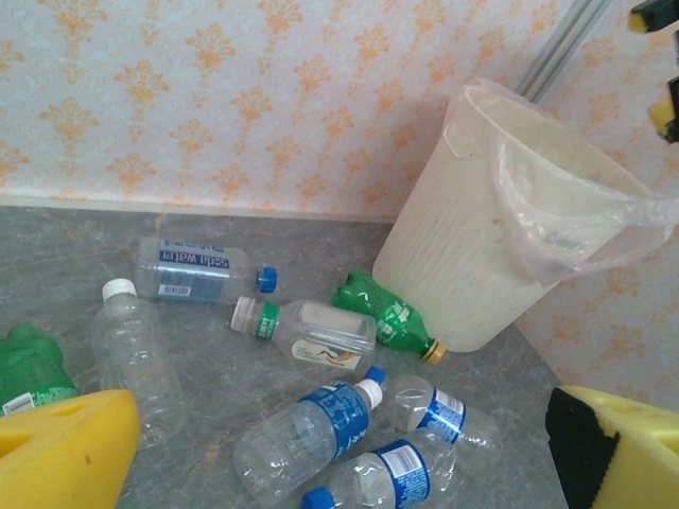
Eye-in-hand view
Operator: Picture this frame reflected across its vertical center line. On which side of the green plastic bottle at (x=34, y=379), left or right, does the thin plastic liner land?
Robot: Left
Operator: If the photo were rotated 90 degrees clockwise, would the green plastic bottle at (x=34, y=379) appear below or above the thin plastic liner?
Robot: Above
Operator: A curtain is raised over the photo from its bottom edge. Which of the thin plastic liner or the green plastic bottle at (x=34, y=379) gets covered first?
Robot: The green plastic bottle
